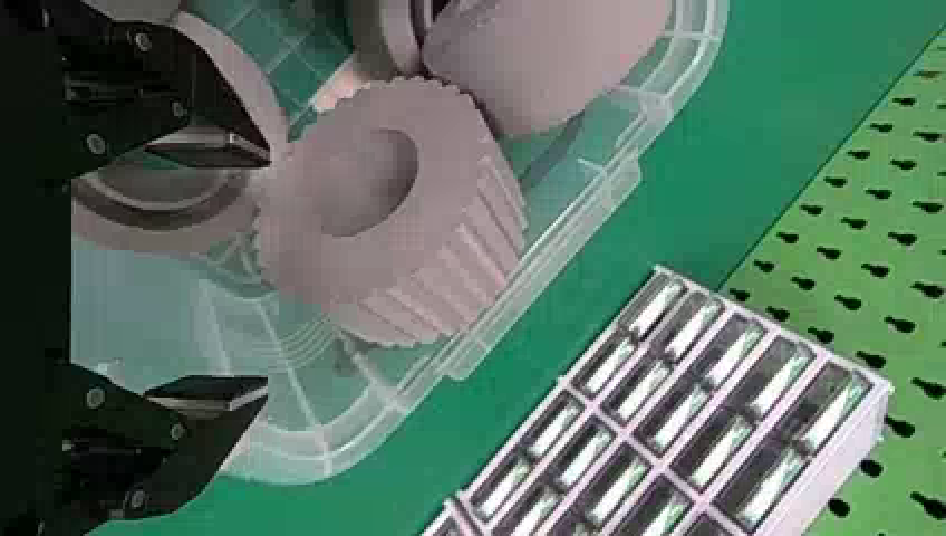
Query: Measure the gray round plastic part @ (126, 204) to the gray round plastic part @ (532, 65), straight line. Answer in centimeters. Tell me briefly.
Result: Straight line: 17.5 cm.
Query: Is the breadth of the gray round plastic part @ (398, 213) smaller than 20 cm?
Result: Yes
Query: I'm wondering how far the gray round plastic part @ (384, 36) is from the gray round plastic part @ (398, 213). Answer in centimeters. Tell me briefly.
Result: Close to 9.5 cm.
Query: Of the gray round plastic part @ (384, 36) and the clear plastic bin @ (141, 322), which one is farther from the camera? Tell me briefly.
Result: I'd go with the gray round plastic part.
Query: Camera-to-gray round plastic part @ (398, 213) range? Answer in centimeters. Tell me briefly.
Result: Somewhere near 17.5 cm.
